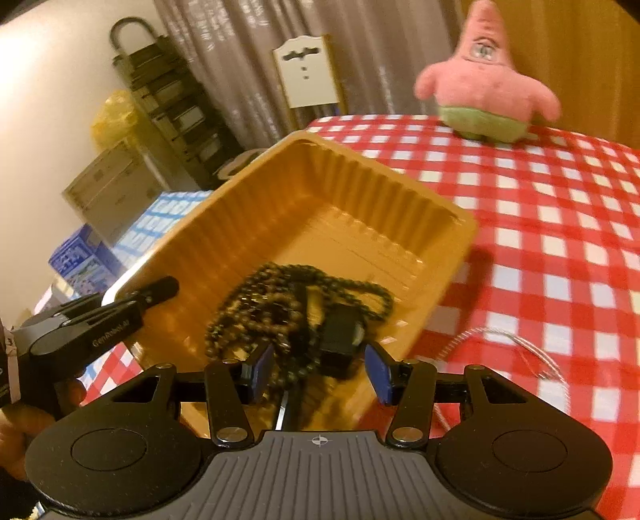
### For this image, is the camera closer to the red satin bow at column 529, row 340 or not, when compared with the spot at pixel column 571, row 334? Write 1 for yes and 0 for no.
Red satin bow not visible.

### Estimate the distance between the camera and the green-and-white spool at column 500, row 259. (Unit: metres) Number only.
Not visible.

### Locate the tray and estimate the distance from the camera (metres).
column 303, row 208, 0.325 m

